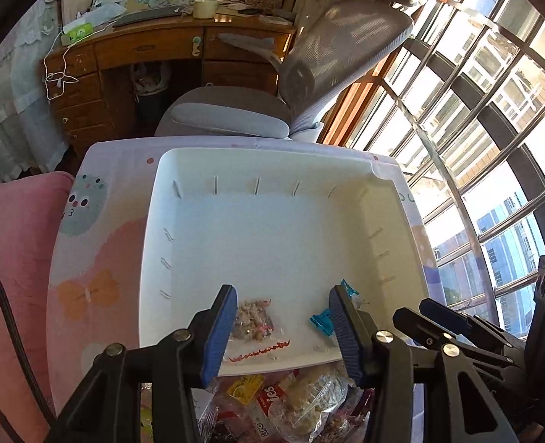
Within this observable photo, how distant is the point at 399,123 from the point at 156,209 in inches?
26.49

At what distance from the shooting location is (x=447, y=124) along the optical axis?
412mm

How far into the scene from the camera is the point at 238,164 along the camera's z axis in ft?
0.966

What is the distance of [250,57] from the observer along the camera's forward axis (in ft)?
2.549

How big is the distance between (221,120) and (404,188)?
0.389 metres

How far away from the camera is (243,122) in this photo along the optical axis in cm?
41.1

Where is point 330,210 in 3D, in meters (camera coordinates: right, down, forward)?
(0.091, -0.018, 0.364)

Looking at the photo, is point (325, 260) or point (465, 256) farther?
point (465, 256)

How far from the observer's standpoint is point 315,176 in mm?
329

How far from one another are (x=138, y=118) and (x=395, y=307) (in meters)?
1.587

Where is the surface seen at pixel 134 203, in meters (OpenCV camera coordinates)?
(-0.205, -0.029, 0.307)

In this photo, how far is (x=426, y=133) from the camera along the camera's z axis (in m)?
0.479

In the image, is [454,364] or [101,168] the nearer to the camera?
[454,364]

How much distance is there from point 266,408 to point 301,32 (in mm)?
1027

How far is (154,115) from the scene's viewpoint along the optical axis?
3.929 feet

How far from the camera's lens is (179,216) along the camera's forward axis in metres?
0.307

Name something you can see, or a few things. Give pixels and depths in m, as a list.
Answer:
- white bin (274,241): 0.320 m
- blue packet (321,323): 0.265 m
- grey office chair (319,61): 0.537 m
- wooden desk (147,50): 0.654 m
- red seal (259,352): 0.237 m

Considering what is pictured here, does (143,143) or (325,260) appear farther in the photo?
(143,143)
